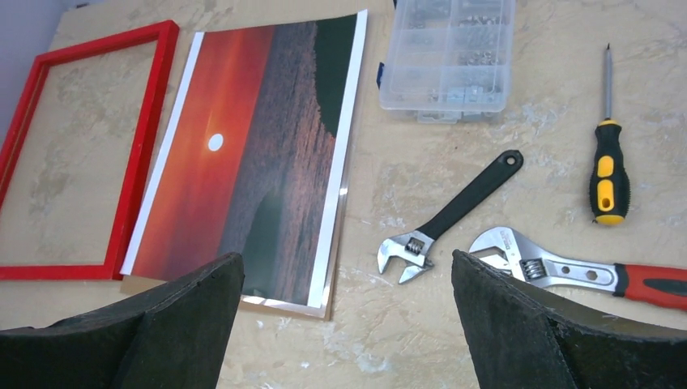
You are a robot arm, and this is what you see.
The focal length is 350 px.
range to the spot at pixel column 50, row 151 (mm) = 616
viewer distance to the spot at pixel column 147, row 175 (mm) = 523
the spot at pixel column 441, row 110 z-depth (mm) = 375
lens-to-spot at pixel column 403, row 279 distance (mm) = 358
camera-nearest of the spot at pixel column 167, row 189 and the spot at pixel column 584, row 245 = spot at pixel column 584, row 245
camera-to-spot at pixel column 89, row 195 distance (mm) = 550
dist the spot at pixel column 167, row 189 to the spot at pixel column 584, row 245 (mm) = 513
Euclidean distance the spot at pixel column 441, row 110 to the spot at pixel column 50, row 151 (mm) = 674
